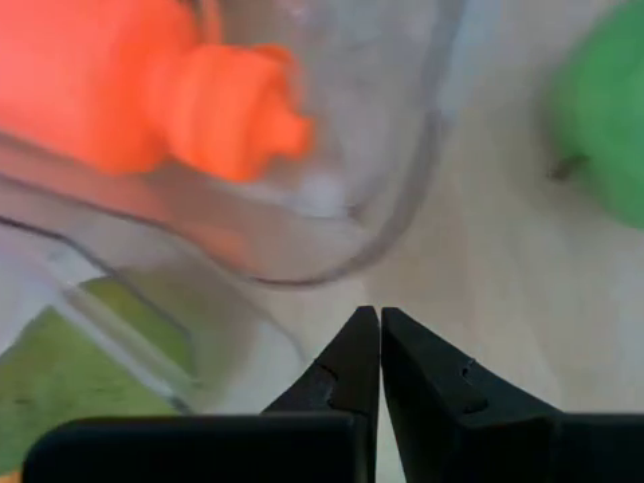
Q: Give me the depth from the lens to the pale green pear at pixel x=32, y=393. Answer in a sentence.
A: Relative to the camera, the pale green pear at pixel x=32, y=393 sits at a depth of 138 millimetres.
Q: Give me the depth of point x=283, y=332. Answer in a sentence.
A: Relative to the camera, point x=283, y=332 sits at a depth of 217 millimetres.
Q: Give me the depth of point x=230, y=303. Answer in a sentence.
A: Relative to the camera, point x=230, y=303 sits at a depth of 219 millimetres.
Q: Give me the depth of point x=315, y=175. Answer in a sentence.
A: Relative to the camera, point x=315, y=175 sits at a depth of 205 millimetres.
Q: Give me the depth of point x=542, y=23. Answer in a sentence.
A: Relative to the camera, point x=542, y=23 sits at a depth of 183 millimetres.
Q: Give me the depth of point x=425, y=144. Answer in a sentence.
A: Relative to the camera, point x=425, y=144 sits at a depth of 196 millimetres.
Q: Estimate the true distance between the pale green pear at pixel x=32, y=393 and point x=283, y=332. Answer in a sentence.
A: The distance from the pale green pear at pixel x=32, y=393 to point x=283, y=332 is 107 millimetres.
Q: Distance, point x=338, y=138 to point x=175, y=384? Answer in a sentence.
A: As the crow flies, point x=338, y=138 to point x=175, y=384 is 125 millimetres.
